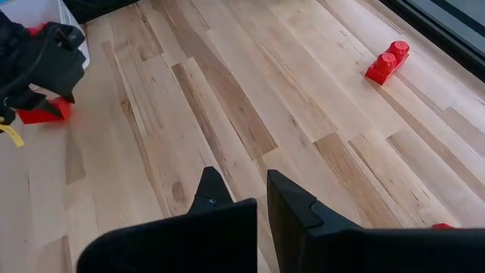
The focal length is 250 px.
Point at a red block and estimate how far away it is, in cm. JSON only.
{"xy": [391, 59], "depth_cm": 35.7}
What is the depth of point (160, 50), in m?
0.462
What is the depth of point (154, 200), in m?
0.336
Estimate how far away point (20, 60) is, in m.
0.285
